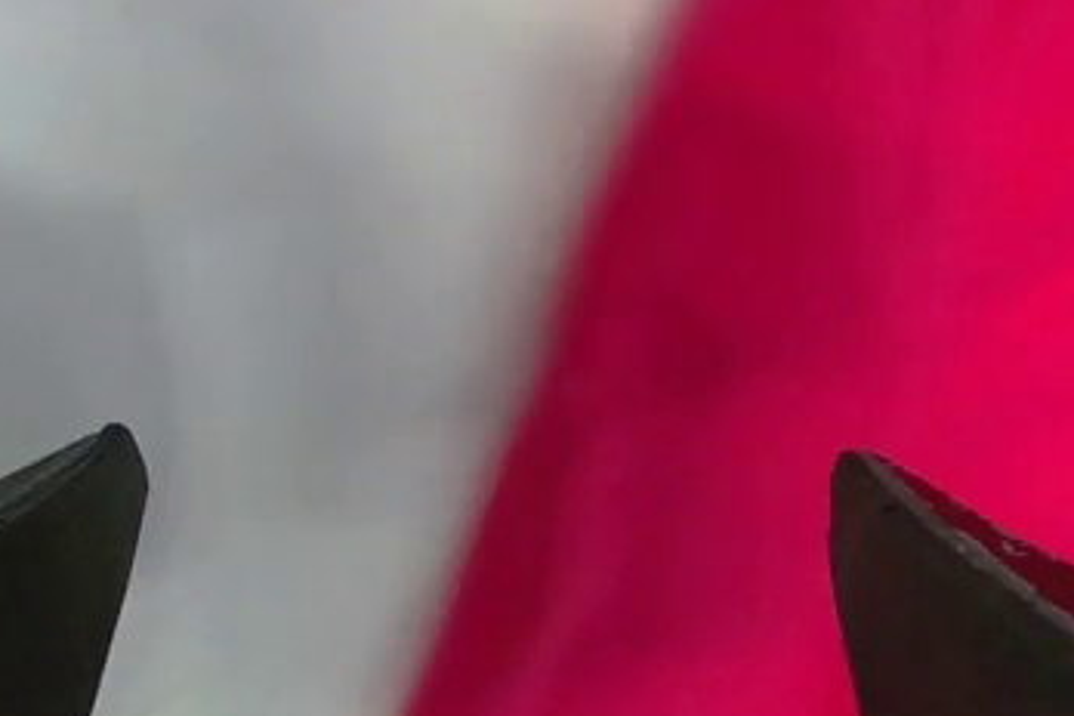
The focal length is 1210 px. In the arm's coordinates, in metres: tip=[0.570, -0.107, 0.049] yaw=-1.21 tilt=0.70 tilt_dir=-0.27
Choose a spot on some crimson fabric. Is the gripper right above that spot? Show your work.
Crimson fabric: pixel (1072, 165)
Where the gripper would land: (398, 387)
Offset right in the picture ≈ 0.125 m
Offset up in the picture ≈ 0.023 m
Picture right, in the arm's axes = (cos(yaw), sin(yaw)) = (cos(-1.21), sin(-1.21)) = (0.353, -0.936)
Picture up, in the arm's axes = (-sin(yaw), cos(yaw)) = (0.936, 0.353)
Move = offset right × picture right + offset up × picture up = 0.125 × (0.353, -0.936) + 0.023 × (0.936, 0.353) = (0.066, -0.109) m
Goal = tip + move = (0.570, -0.107) + (0.066, -0.109) = (0.636, -0.216) m
Length of the move = √(0.066² + (-0.109)²) = 0.127 m
Lined up (within 0.02 m)? 0.127 ≥ 0.02, so no
